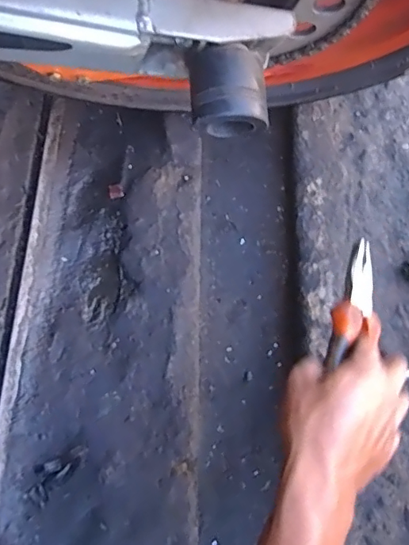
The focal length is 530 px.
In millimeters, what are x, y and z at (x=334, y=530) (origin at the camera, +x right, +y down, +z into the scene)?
(81, 157, 340)

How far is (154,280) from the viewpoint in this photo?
57.9 centimetres

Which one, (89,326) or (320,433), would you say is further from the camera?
(89,326)

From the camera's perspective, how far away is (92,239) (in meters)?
0.608

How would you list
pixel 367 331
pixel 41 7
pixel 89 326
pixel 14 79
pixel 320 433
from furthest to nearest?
pixel 89 326 → pixel 14 79 → pixel 367 331 → pixel 320 433 → pixel 41 7

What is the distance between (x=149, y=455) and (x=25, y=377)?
0.471 ft

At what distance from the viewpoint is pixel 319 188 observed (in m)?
0.582

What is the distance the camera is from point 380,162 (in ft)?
1.939

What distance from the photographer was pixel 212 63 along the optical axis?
31.2 cm

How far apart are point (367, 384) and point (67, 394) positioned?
308 millimetres

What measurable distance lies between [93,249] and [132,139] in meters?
0.142

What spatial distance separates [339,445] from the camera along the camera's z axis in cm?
35.5

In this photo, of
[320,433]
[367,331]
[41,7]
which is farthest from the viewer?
[367,331]

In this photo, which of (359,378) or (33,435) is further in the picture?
(33,435)

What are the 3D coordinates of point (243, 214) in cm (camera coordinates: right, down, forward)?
(4.7, -7.0, 62.0)

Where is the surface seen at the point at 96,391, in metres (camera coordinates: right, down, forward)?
(-0.104, 0.114, 0.555)

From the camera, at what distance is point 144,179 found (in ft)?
1.991

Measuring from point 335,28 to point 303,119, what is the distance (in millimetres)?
220

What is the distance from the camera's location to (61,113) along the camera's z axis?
63.1 centimetres

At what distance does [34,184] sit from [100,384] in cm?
23.1

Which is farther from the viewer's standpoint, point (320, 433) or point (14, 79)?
point (14, 79)

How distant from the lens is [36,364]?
56.3 cm

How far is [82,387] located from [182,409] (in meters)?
0.101
